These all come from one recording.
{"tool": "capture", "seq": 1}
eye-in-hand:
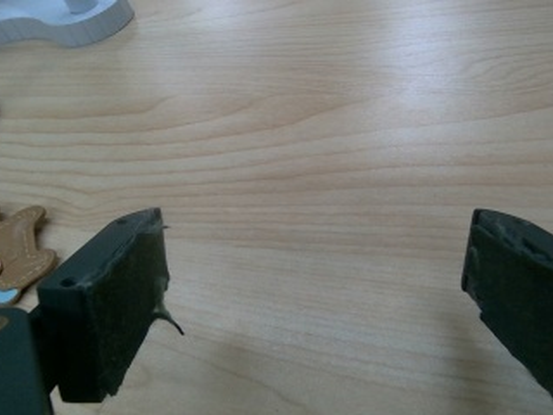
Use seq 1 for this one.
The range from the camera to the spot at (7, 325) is 6.2 centimetres.
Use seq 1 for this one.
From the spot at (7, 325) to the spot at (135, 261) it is 2.4 centimetres.
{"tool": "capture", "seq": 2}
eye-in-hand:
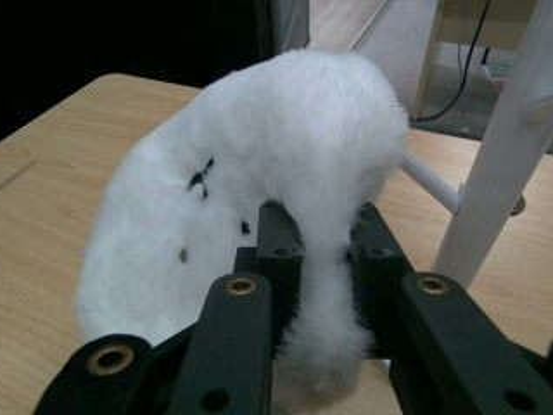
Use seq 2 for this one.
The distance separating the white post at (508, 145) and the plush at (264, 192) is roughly 8.7 centimetres.
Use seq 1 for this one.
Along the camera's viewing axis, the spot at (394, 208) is 13.5 centimetres out.
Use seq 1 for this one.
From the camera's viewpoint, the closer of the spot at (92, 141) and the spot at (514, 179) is the spot at (514, 179).
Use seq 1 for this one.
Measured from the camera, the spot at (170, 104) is 19.5 centimetres away.
